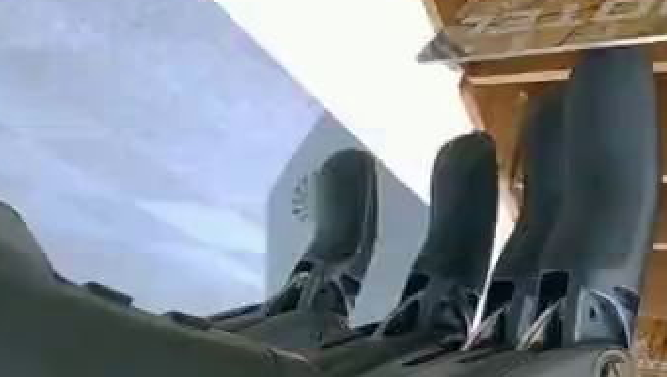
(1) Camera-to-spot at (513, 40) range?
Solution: Around 0.132 m
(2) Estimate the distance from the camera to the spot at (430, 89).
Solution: Around 0.368 m
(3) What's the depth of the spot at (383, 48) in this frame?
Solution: Around 0.344 m
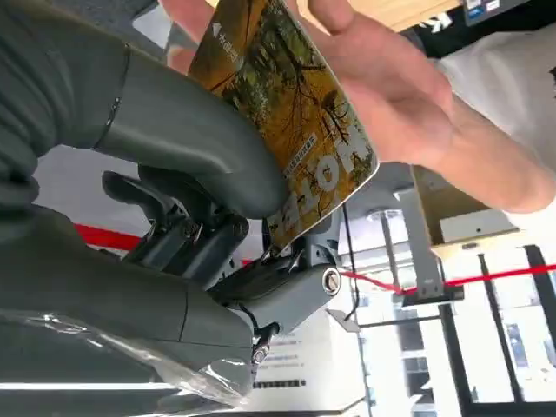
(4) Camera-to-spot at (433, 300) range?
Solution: Around 2.983 m
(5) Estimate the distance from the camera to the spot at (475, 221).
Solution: Around 2.168 m
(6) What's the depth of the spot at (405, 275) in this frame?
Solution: Around 3.726 m
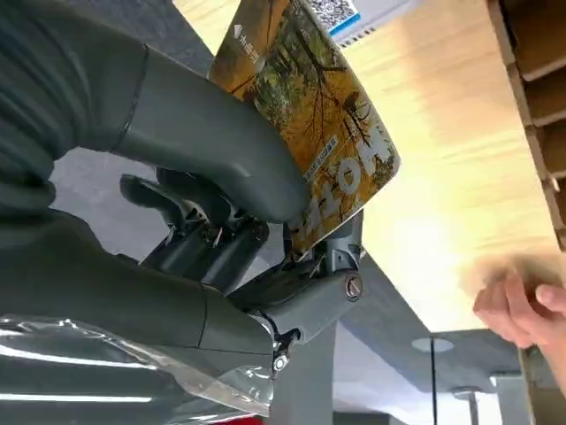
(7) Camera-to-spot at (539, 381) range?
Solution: Around 2.106 m
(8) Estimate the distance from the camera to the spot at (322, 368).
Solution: Around 1.097 m
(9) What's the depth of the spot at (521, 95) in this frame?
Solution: Around 0.140 m
